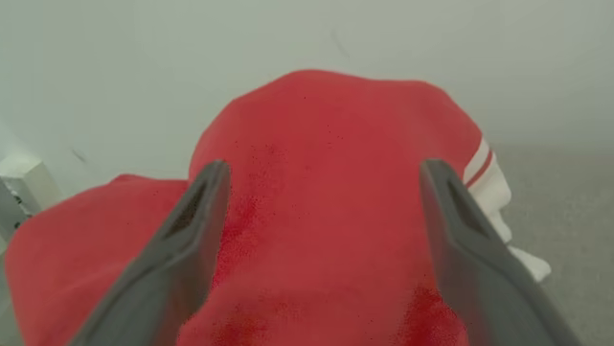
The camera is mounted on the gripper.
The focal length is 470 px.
The estimated depth of point (191, 33) from the camera is 0.50 m.
The distance from the camera to point (69, 173) is 0.69 m.
As far as I can tell, point (511, 289) is 0.07 m from the camera.
The range from the camera to point (93, 16) is 0.53 m.
The image puts point (530, 54) at a depth of 0.41 m.
In camera coordinates, point (455, 80) has a depth of 0.44 m.
As far as I can tell, point (186, 128) is 0.58 m from the camera.
